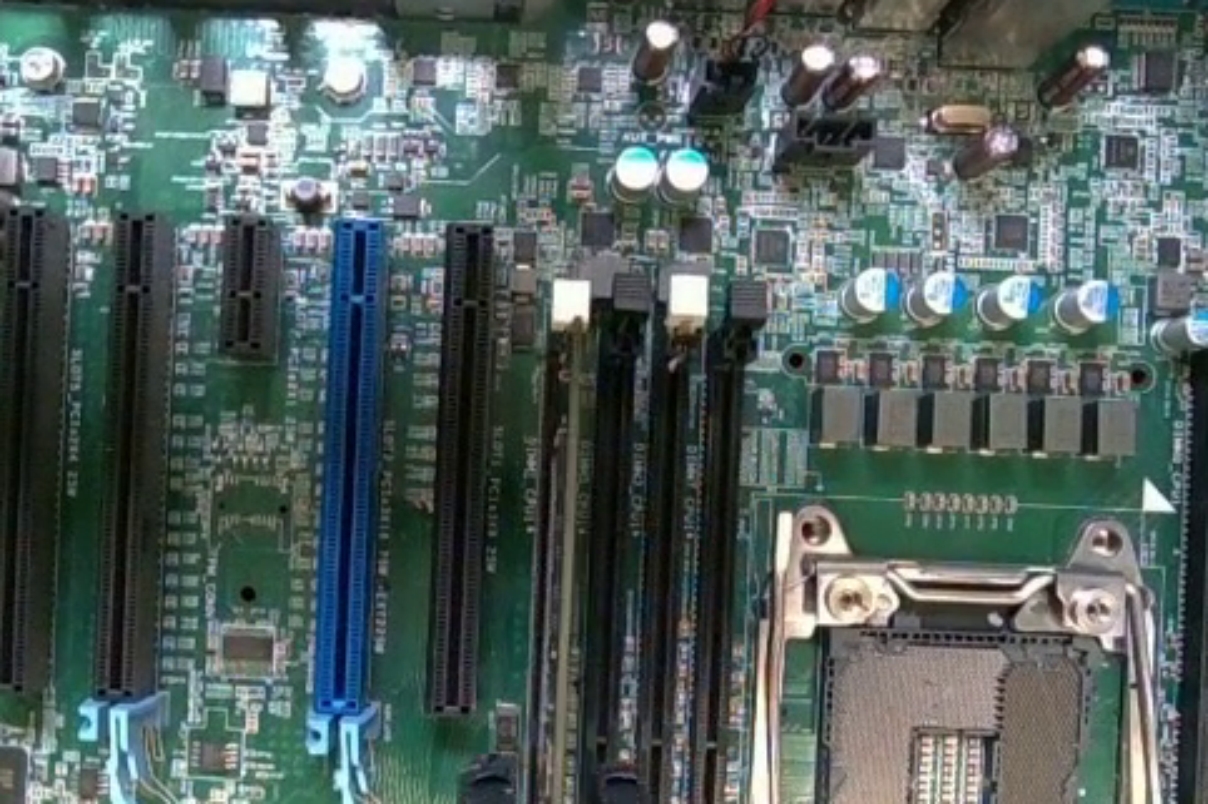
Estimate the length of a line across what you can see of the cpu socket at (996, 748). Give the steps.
Actual span ~ 7.7 cm
Endpoints: (751, 738), (1159, 756)
Apparent span = sqrt((1159 - 751)**2 + (756 - 738)**2) = 408 px
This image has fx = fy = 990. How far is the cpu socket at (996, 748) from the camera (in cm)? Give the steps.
Distance from the camera = focal length * actual span / apparent span = 990 * 7.7 / 408 = 18.7 cm
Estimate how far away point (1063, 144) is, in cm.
18.7
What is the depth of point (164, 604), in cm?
18.8
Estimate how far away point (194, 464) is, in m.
0.188
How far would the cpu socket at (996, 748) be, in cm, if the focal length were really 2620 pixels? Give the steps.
Distance from the camera = focal length * actual span / apparent span = 2620 * 7.7 / 408 = 49.4 cm
